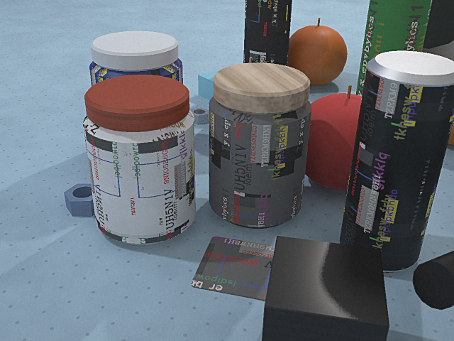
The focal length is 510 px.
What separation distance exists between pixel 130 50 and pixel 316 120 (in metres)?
0.156

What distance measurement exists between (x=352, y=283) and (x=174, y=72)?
0.246 meters

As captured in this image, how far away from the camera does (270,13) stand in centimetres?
56.0

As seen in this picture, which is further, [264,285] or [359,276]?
[264,285]

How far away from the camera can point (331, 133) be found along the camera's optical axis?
0.379 meters

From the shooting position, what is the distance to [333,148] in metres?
0.379

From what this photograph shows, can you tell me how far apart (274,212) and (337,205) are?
6.8 cm

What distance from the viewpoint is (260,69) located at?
14.19 inches

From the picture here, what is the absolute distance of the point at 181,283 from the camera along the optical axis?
1.048ft

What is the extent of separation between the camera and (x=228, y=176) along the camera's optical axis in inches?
13.86

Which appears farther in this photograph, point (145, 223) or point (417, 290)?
point (145, 223)

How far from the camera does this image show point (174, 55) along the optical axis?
42.0 centimetres

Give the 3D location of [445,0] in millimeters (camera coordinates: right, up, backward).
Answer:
(246, 191, -571)

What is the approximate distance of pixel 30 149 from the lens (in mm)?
477

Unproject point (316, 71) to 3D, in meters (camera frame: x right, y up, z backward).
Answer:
(0.107, 0.118, -0.606)

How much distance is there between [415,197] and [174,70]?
21.9 cm

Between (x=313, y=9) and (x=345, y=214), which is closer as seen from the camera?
(x=345, y=214)
